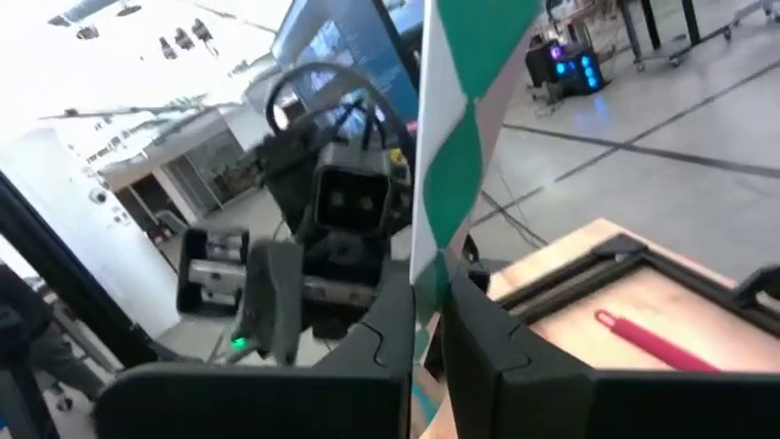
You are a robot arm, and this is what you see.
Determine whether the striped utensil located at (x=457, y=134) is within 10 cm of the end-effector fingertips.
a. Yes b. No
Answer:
a.
